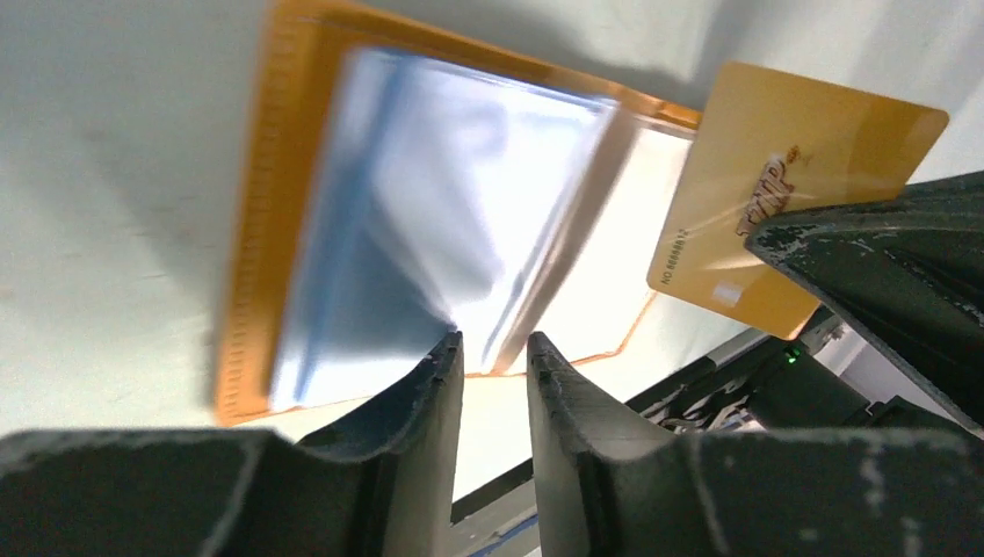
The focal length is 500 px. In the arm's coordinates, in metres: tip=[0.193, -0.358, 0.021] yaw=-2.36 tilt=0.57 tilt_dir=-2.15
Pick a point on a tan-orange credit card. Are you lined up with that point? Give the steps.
Tan-orange credit card: at (808, 144)
Where the gripper would land: (474, 322)
Error right in the picture ≈ 0.092 m
Error up in the picture ≈ 0.048 m
Picture right, in the arm's axes = (cos(yaw), sin(yaw)) = (cos(-2.36), sin(-2.36)) = (-0.710, -0.704)
Picture up, in the arm's axes = (-sin(yaw), cos(yaw)) = (0.704, -0.710)
Move = error right · picture right + error up · picture up = 0.092 · (-0.710, -0.704) + 0.048 · (0.704, -0.710) = (-0.032, -0.099) m
New position = tip + move = (0.193, -0.358) + (-0.032, -0.099) = (0.161, -0.457) m
Distance to move = √((-0.032)² + (-0.099)²) = 0.104 m
Lined up (within 0.02 m)? 0.104 ≥ 0.02, so no
